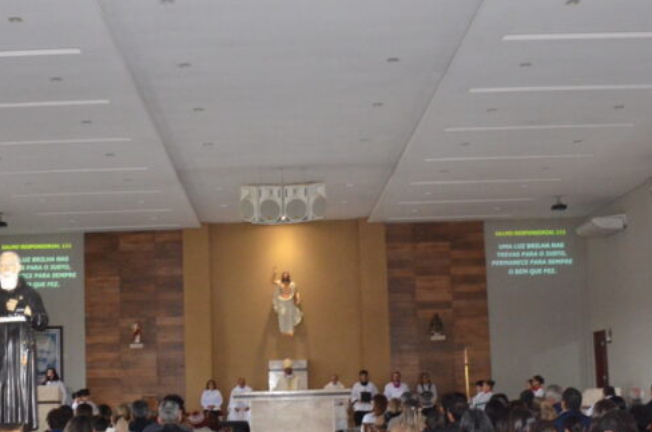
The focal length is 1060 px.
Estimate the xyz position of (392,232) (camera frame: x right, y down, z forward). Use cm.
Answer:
(120, 30, 1965)

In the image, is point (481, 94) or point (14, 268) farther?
point (481, 94)

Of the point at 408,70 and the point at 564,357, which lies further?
the point at 564,357

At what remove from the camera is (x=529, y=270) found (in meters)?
19.6

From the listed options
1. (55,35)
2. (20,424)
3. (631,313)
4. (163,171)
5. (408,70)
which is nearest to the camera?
(20,424)

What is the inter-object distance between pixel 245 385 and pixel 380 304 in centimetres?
286

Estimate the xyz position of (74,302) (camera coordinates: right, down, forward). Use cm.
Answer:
(-459, 158, 1908)

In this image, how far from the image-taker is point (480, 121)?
12361mm

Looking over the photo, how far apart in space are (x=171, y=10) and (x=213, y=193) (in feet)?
27.7

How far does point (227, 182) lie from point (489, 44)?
23.8 ft

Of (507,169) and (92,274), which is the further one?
(92,274)

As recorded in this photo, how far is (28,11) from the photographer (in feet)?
27.1

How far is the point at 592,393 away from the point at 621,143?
10.6ft

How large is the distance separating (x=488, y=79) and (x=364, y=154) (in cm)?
418

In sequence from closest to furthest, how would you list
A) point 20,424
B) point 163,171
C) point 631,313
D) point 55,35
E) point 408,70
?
point 20,424 → point 55,35 → point 408,70 → point 163,171 → point 631,313

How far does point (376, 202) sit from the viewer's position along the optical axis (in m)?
18.0

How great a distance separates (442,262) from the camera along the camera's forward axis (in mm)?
19586

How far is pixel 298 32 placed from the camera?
9.37 metres

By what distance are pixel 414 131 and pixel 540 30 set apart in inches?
147

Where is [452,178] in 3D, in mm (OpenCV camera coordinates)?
(1820, -536, 15659)

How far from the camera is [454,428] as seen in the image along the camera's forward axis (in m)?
8.01

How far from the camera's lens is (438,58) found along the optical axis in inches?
407

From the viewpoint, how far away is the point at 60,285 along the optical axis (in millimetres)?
19153
